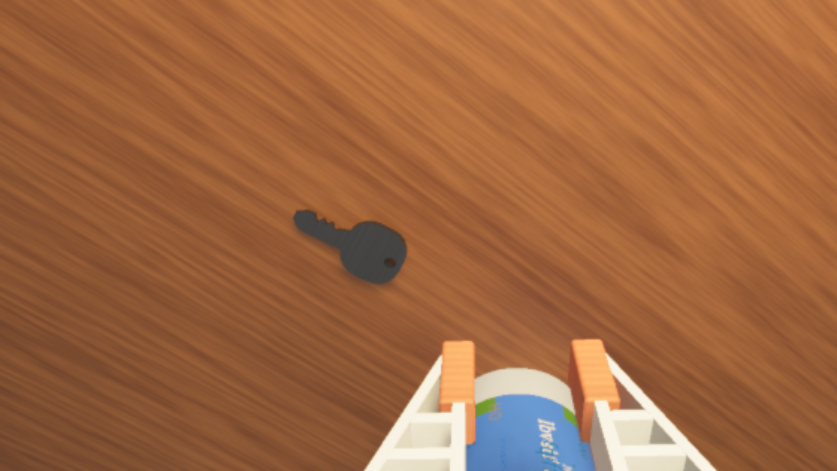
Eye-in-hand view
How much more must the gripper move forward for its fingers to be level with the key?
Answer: 7.9 centimetres
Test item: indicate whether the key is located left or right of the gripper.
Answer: left
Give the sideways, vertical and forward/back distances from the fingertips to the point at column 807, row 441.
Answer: right: 12.4 centimetres, then down: 10.3 centimetres, then forward: 7.4 centimetres
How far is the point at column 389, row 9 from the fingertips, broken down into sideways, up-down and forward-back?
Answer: left: 3.4 centimetres, then up: 6.0 centimetres, then forward: 8.5 centimetres
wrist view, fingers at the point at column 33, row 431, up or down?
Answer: down
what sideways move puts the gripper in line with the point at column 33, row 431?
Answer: left: 18.9 centimetres
